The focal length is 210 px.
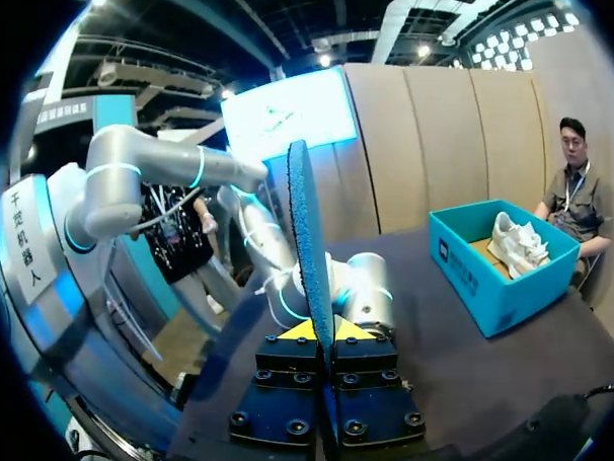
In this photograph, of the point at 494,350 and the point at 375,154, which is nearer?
the point at 494,350

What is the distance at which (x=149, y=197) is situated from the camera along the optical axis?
82.0cm

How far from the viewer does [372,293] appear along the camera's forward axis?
356 millimetres

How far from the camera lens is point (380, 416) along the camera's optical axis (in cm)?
4.5

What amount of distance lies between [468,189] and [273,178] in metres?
2.11

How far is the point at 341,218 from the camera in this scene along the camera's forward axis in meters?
1.94

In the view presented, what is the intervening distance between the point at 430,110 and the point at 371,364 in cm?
227.2

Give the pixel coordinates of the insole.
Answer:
(305, 256)

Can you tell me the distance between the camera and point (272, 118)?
5.055ft

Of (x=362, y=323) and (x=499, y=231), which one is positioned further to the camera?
(x=499, y=231)

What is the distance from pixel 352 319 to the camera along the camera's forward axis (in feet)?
1.07

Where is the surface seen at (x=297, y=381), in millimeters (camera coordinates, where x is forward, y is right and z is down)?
(65, -5, 56)

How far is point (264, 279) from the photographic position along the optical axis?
1.517 feet

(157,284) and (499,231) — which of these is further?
(157,284)

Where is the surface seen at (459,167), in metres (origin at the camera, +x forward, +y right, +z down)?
(1.731, 1.558, -0.677)

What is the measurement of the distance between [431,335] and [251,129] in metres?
1.77

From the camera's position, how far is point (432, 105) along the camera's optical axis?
1565 millimetres

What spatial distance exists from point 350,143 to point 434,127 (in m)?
0.92
